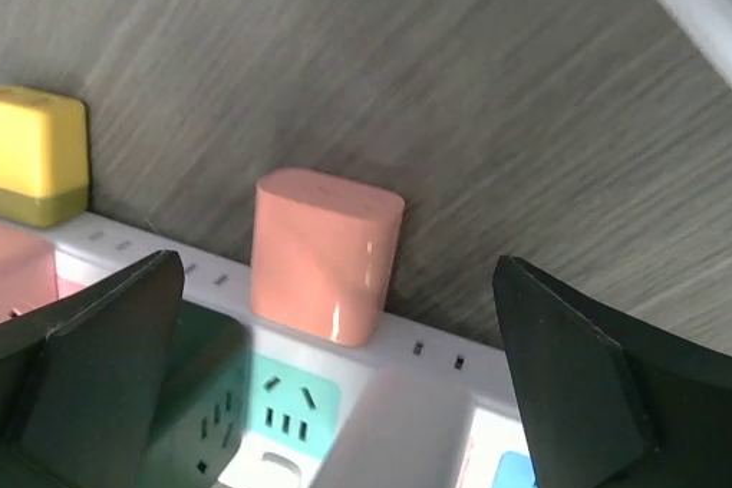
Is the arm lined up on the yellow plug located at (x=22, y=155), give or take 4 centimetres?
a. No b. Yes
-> a.
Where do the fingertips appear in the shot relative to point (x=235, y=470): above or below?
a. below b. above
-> b.
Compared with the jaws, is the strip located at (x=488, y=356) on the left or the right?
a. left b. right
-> b.
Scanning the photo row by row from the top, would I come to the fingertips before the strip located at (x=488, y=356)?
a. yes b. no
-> a.
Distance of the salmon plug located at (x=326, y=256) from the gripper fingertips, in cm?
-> 0.9 centimetres.
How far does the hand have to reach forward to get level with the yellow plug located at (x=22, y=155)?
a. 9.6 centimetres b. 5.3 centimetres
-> b.
